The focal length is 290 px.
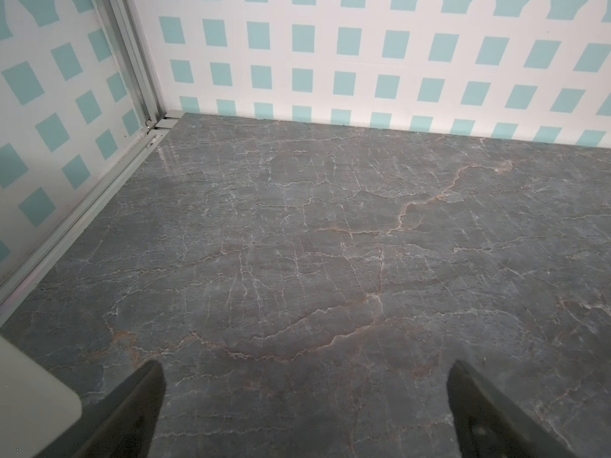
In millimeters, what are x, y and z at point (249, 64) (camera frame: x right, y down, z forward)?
(-78, -218, 394)

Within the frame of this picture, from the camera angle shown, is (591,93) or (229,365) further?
(591,93)

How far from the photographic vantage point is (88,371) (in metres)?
0.184

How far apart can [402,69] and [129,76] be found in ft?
1.241

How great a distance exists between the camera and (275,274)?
0.773ft

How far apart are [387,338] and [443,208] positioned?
150 mm

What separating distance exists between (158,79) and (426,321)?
1.517ft

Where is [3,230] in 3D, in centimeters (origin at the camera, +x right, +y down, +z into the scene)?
(-28.7, 0.1, 27.1)

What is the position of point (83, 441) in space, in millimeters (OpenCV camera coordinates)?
(-49, 44, 65)

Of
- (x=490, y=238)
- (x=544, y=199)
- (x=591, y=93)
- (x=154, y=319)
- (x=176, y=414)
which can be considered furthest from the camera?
(x=591, y=93)

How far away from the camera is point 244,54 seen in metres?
0.387

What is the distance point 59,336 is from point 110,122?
0.954 ft

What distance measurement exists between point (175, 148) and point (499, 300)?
36.0 cm

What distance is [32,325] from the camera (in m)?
0.201

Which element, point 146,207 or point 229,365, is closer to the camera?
point 229,365

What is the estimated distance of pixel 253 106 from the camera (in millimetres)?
435

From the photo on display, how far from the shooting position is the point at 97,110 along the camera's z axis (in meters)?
0.359

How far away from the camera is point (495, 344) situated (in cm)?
20.4

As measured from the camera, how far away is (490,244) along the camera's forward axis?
26.3 centimetres

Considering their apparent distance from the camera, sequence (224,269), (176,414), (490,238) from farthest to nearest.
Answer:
(490,238) → (224,269) → (176,414)

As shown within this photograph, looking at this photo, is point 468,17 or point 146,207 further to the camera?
point 468,17

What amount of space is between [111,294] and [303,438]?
0.550 ft

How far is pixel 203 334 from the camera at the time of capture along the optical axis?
0.201 m
